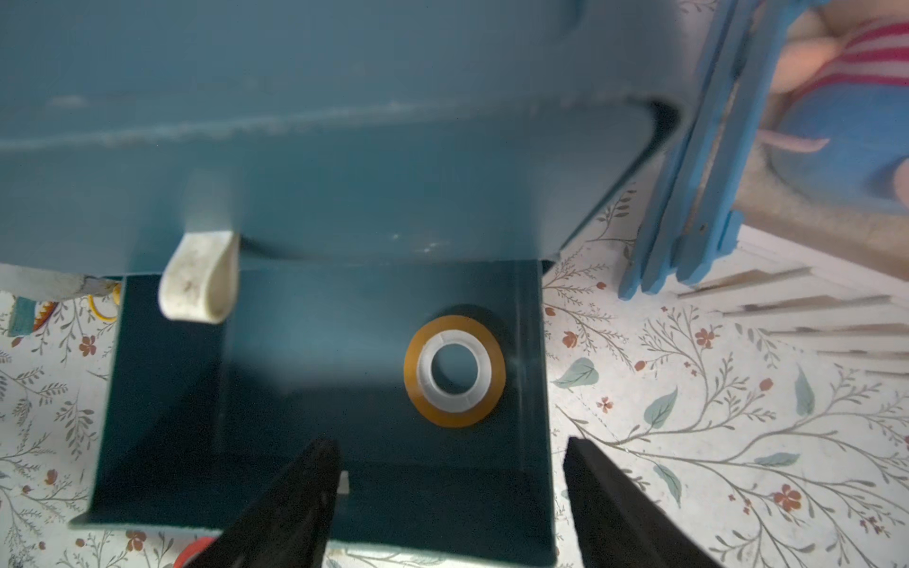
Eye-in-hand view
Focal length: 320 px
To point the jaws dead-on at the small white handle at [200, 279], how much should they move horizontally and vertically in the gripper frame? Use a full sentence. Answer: To aim the arm at the small white handle at [200, 279], jog it 0.060m to the left and 0.054m up.
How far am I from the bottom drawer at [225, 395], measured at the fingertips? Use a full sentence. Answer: The gap from the gripper tips to the bottom drawer is around 0.175m.
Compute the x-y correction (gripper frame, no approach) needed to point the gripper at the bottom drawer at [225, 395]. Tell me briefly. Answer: The gripper should go 0.141m to the left and 0.061m down.
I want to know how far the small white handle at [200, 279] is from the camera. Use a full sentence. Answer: The image puts the small white handle at [200, 279] at a depth of 0.075m.
